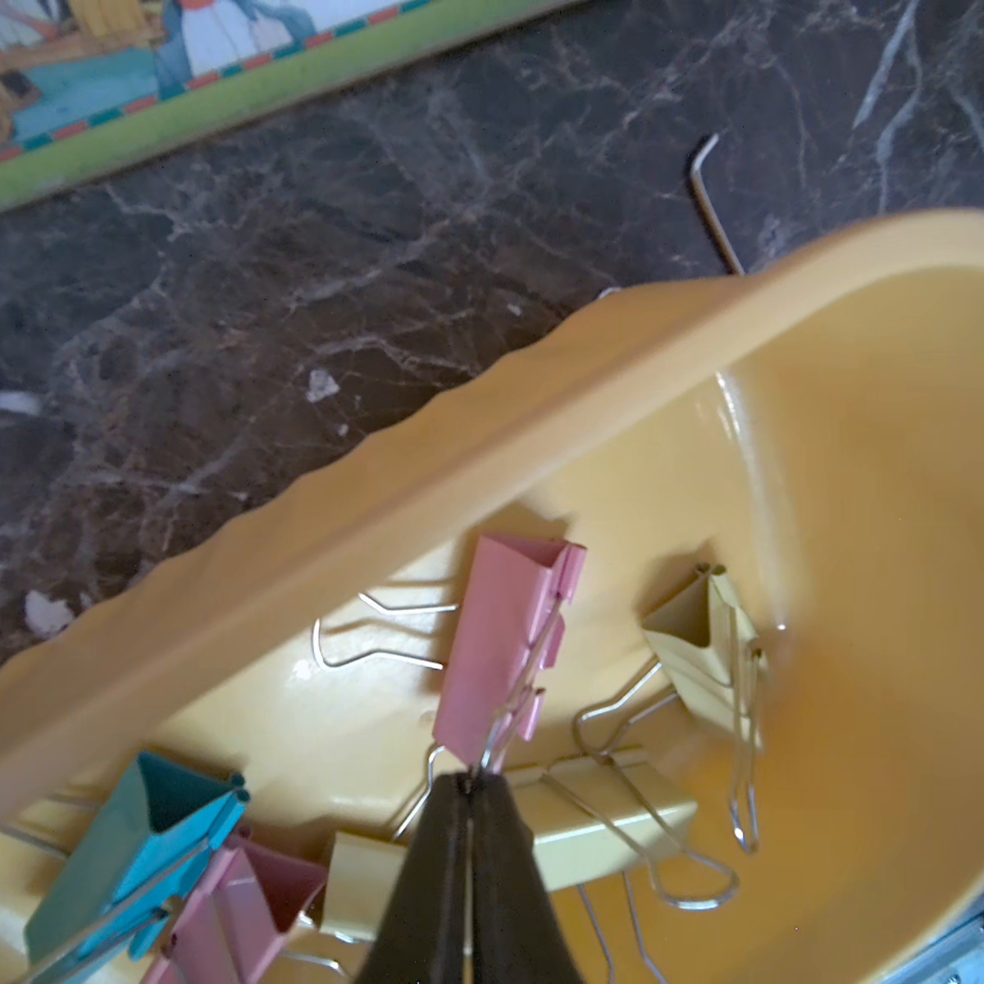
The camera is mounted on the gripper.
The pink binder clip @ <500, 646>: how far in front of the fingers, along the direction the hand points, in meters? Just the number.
0.029
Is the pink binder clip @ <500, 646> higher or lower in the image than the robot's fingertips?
Higher.
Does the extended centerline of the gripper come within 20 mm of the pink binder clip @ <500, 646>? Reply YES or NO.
YES.
